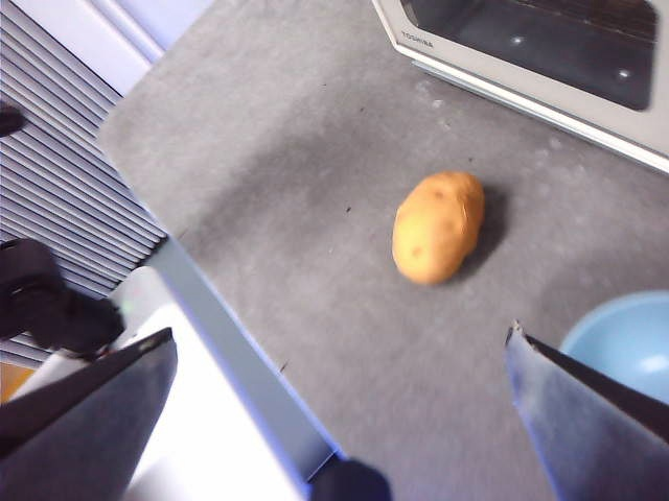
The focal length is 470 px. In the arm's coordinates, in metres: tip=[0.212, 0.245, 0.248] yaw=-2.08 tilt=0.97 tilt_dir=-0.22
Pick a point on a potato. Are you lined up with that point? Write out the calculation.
Potato: pixel (439, 225)
Where the gripper would land if lowered straight down: (471, 455)
Error right in the picture ≈ 0.006 m (measured parallel to the ground, though from here the point appears left of the landing spot)
Error up in the picture ≈ 0.150 m
Picture right, in the arm's axes = (cos(yaw), sin(yaw)) = (cos(-2.08), sin(-2.08)) = (-0.487, -0.873)
Picture up, in the arm's axes = (-sin(yaw), cos(yaw)) = (0.873, -0.487)
Move = error right * picture right + error up * picture up = 0.006 * (-0.487, -0.873) + 0.150 * (0.873, -0.487) = (0.128, -0.078) m
Target = tip + move = (0.212, 0.245) + (0.128, -0.078) = (0.340, 0.167) m
Length of the move = sqrt(0.128^2 + (-0.078)^2) = 0.150 m
Lined up (within 0.02 m)? 0.150 >= 0.02, so no
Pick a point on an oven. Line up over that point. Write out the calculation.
Oven: pixel (545, 42)
Where the gripper would land if lowered straight down: (471, 455)
Error right in the picture ≈ 0.097 m
Error up in the picture ≈ 0.240 m
Picture right, in the arm's axes = (cos(yaw), sin(yaw)) = (cos(-2.08), sin(-2.08)) = (-0.487, -0.873)
Picture up, in the arm's axes = (-sin(yaw), cos(yaw)) = (0.873, -0.487)
Move = error right * picture right + error up * picture up = 0.097 * (-0.487, -0.873) + 0.240 * (0.873, -0.487) = (0.162, -0.202) m
Target = tip + move = (0.212, 0.245) + (0.162, -0.202) = (0.374, 0.043) m
Length of the move = sqrt(0.162^2 + (-0.202)^2) = 0.259 m
Already lined up (within 0.02 m)? 0.259 >= 0.02, so no
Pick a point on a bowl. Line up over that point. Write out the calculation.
Bowl: pixel (628, 339)
Where the gripper would land if lowered straight down: (471, 455)
Error right in the picture ≈ 0.107 m
Error up in the picture ≈ 0.058 m
Picture right, in the arm's axes = (cos(yaw), sin(yaw)) = (cos(-2.08), sin(-2.08)) = (-0.487, -0.873)
Picture up, in the arm's axes = (-sin(yaw), cos(yaw)) = (0.873, -0.487)
Move = error right * picture right + error up * picture up = 0.107 * (-0.487, -0.873) + 0.058 * (0.873, -0.487) = (-0.001, -0.122) m
Target = tip + move = (0.212, 0.245) + (-0.001, -0.122) = (0.211, 0.123) m
Length of the move = sqrt((-0.001)^2 + (-0.122)^2) = 0.122 m
Already lined up (within 0.02 m)? 0.122 >= 0.02, so no
